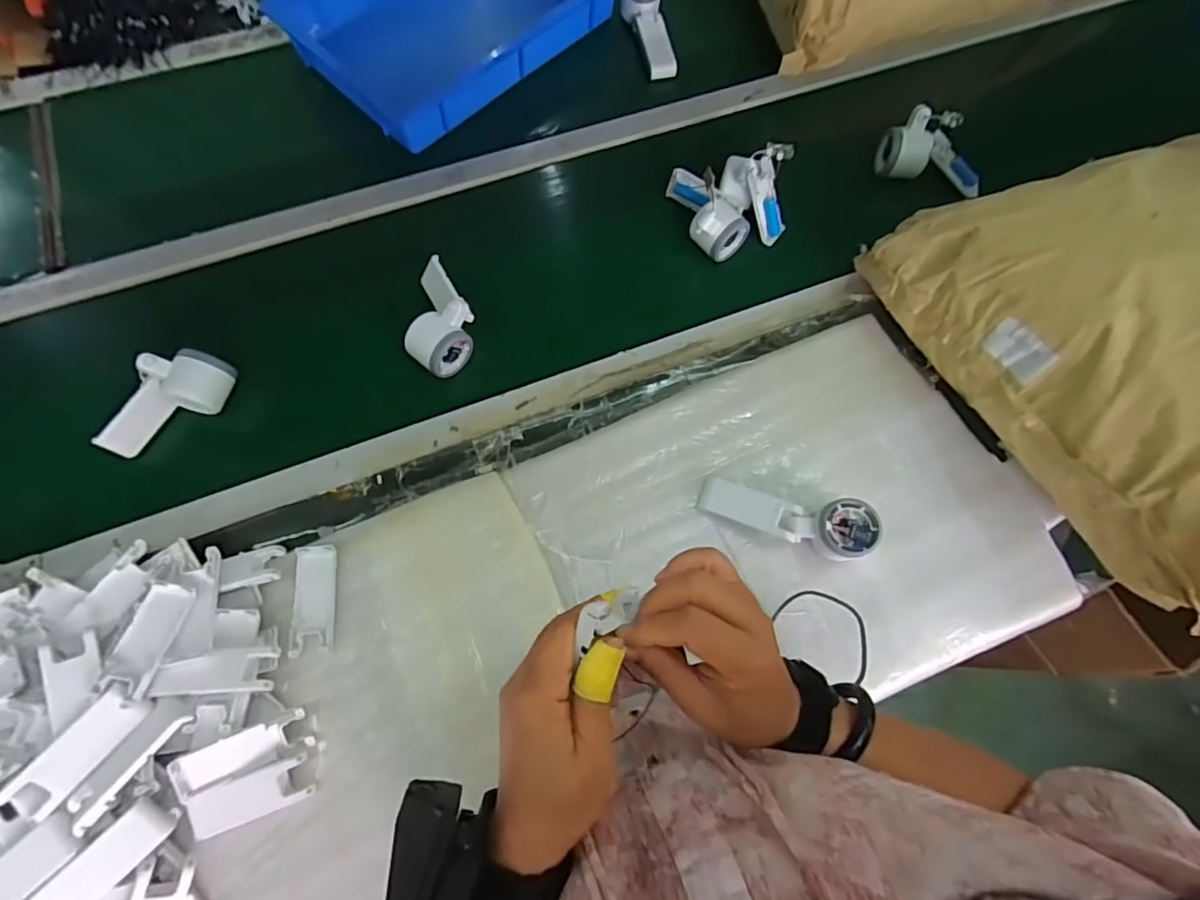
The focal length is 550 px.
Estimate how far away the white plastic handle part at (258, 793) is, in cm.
48.5
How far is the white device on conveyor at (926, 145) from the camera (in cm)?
72.4
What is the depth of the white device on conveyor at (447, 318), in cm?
63.3
